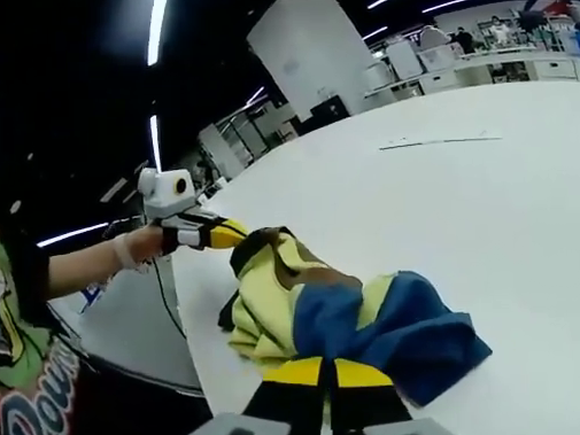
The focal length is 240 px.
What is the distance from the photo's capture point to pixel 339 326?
0.13m

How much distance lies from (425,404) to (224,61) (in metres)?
4.53

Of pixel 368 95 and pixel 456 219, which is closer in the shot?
pixel 456 219

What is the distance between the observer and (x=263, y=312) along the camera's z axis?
0.20m

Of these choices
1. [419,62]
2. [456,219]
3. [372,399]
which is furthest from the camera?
[419,62]

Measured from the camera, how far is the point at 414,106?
30.25 inches

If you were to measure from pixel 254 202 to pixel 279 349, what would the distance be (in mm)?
632

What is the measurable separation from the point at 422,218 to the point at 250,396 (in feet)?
0.88

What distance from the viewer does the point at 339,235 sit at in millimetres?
326

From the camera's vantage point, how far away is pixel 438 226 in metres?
0.22

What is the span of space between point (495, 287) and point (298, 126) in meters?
3.38

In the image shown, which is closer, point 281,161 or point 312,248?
point 312,248

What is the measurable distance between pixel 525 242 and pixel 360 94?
2.96 meters

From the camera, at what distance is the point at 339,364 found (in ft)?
0.30

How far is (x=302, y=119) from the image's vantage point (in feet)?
10.20

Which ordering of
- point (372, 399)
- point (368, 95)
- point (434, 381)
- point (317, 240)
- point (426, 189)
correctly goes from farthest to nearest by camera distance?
1. point (368, 95)
2. point (317, 240)
3. point (426, 189)
4. point (434, 381)
5. point (372, 399)

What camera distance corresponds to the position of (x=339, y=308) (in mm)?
139

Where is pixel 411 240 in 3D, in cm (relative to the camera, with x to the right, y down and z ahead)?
(12.9, 2.3, 23.3)

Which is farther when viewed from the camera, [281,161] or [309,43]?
[309,43]

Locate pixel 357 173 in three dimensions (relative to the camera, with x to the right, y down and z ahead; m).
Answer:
(0.138, -0.092, 0.482)

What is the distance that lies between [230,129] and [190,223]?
19.064ft

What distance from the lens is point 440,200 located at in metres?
0.26

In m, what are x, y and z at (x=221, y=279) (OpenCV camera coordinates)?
(-0.135, 0.116, 0.443)
